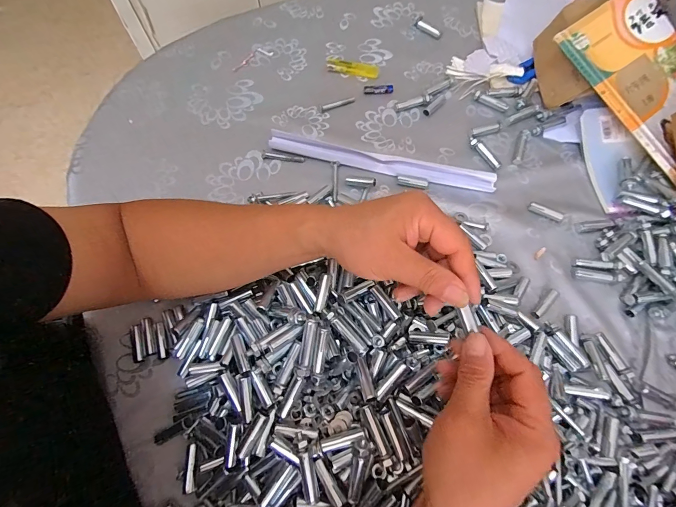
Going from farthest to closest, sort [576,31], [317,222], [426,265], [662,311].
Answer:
[576,31] → [662,311] → [317,222] → [426,265]

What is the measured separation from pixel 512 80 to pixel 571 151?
135 millimetres

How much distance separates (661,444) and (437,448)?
0.27m

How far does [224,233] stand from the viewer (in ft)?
0.98

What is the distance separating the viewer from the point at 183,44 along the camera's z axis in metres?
0.53

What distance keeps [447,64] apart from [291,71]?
0.24 m

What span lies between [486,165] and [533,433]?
343mm

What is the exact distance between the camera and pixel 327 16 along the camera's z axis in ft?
1.84

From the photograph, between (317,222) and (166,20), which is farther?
(166,20)

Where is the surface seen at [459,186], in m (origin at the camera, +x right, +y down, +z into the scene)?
(0.156, -0.086, 0.440)

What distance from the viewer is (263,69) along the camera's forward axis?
0.51 m

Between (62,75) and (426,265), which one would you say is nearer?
(426,265)

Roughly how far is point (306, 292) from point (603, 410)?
318 mm

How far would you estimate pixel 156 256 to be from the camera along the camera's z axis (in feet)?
1.00

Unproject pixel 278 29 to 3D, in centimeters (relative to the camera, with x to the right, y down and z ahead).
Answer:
(-9.4, -35.7, 54.4)

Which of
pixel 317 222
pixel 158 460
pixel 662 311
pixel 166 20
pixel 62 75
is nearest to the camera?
pixel 317 222

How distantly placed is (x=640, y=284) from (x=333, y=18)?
0.57 meters

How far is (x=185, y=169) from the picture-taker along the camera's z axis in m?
0.45

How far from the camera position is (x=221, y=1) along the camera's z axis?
3.266 feet

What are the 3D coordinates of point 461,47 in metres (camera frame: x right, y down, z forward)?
(0.192, -0.320, 0.532)

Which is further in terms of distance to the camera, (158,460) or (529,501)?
(158,460)

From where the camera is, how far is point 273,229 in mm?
290

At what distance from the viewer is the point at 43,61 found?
1418mm
